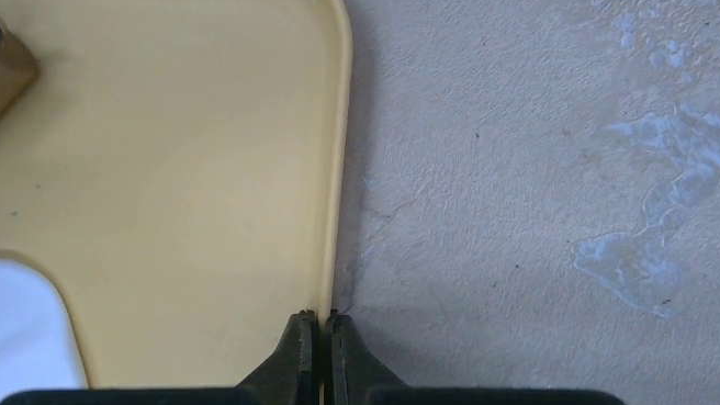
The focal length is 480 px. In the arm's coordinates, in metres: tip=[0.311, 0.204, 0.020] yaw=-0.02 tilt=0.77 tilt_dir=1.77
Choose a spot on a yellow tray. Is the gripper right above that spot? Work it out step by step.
Yellow tray: pixel (148, 181)
Where the gripper would land: (328, 310)
Gap right in the picture ~ -0.062 m
Gap up in the picture ~ 0.042 m
Picture right, in the arm's axes = (cos(yaw), sin(yaw)) = (cos(-0.02), sin(-0.02)) = (1.000, -0.020)
Picture up, in the arm's axes = (-sin(yaw), cos(yaw)) = (0.020, 1.000)
Move = gap right * picture right + gap up * picture up = -0.062 * (1.000, -0.020) + 0.042 * (0.020, 1.000) = (-0.061, 0.043) m
New position = tip + move = (0.311, 0.204) + (-0.061, 0.043) = (0.250, 0.247) m
Length of the move = sqrt((-0.061)**2 + 0.043**2) = 0.075 m
Lined up (within 0.02 m)? 0.075 >= 0.02, so no
